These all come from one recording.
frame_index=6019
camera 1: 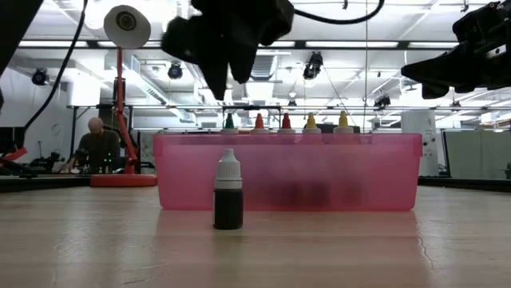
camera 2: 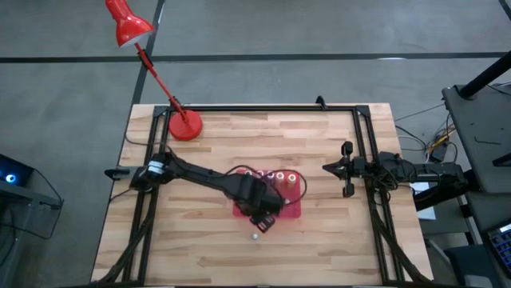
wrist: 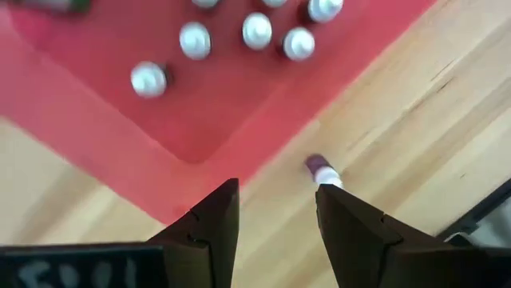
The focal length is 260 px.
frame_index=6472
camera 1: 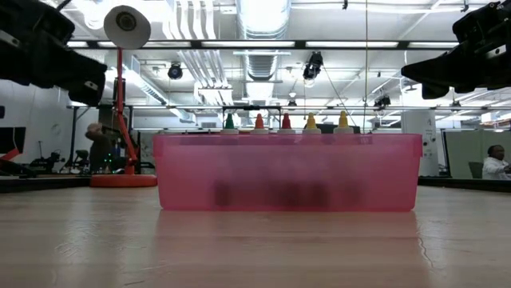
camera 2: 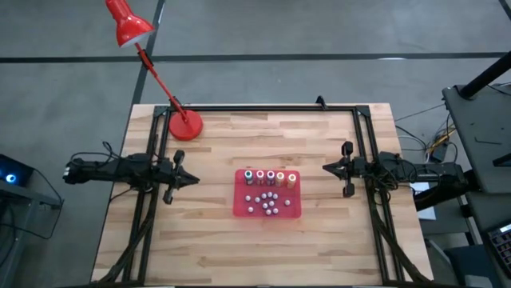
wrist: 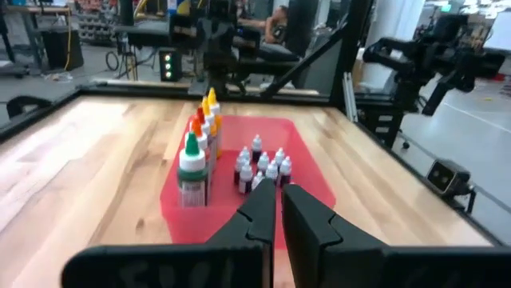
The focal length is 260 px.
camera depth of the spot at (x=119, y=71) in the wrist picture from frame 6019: 184 mm.
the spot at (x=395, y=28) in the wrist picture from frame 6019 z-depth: 207 mm.
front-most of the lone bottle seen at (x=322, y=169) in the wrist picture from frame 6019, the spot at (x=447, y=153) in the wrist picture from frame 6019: The lone bottle seen at (x=322, y=169) in the wrist picture from frame 6019.
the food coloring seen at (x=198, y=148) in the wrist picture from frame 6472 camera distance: 277 mm.
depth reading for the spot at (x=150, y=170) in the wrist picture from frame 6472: 390 mm.
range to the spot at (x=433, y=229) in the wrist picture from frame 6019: 276 mm.
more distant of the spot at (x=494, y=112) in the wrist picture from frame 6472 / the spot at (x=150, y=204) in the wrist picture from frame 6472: The spot at (x=494, y=112) in the wrist picture from frame 6472.
